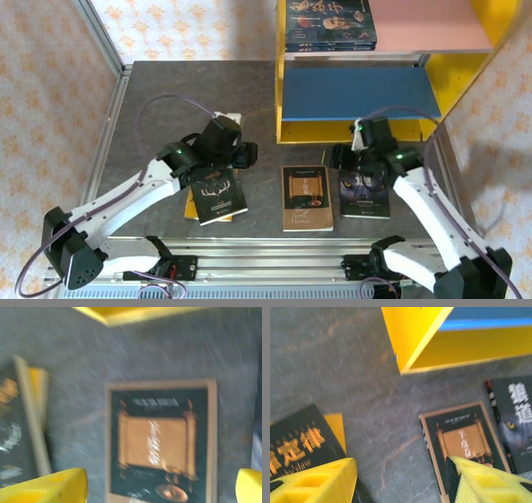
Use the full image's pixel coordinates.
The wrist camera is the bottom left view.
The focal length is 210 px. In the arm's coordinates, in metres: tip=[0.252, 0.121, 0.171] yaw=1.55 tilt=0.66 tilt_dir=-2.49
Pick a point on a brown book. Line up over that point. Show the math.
Brown book: at (159, 449)
Spot straight below the gripper: (223, 437)
Gap right in the image: about -0.071 m
Gap up in the image: about -0.017 m
Image right, in the arm's axes = (cos(yaw), sin(yaw)) = (cos(1.55), sin(1.55)) = (0.021, 1.000)
Image up, in the arm's axes = (-sin(yaw), cos(yaw)) = (-1.000, 0.021)
Move = gap right * image right + gap up * image up = -0.071 * (0.021, 1.000) + (-0.017) * (-1.000, 0.021) = (0.016, -0.071) m
Goal = tip + move = (0.252, 0.121) + (0.016, -0.071) = (0.268, 0.050) m
Distance to move = sqrt(0.016^2 + (-0.071)^2) = 0.073 m
Lined up to begin with (within 0.02 m)? 0.073 >= 0.02, so no
